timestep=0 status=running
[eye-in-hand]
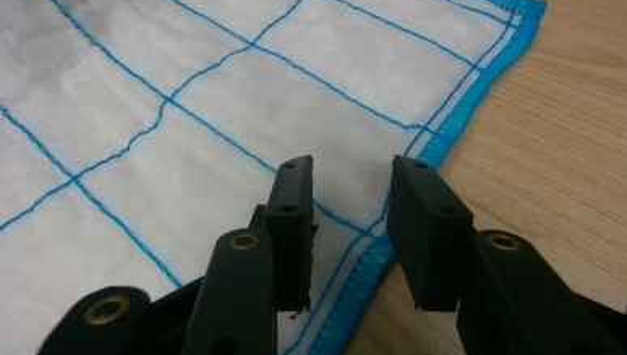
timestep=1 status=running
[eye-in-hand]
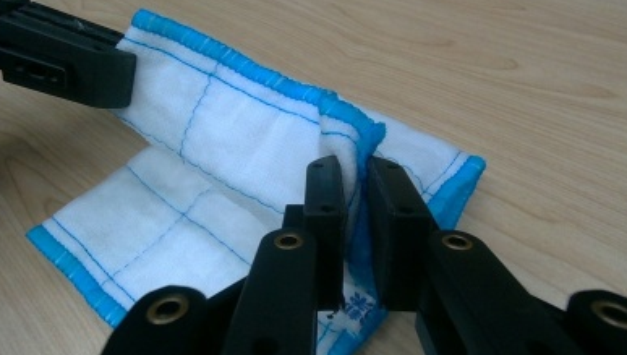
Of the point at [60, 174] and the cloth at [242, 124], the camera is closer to the cloth at [242, 124].
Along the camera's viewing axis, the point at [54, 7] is 31.1 cm out.
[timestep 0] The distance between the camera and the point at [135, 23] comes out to 16.6 cm.
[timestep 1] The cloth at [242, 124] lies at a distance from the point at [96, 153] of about 13.6 cm.
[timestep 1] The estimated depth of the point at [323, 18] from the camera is 25.7 cm.
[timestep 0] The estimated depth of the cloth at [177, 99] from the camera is 14.1 cm.
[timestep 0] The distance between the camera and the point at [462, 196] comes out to 11.5 cm.
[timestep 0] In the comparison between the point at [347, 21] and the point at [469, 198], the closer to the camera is the point at [469, 198].
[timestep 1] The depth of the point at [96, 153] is 19.9 cm.
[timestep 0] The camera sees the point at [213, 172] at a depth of 12.4 cm.
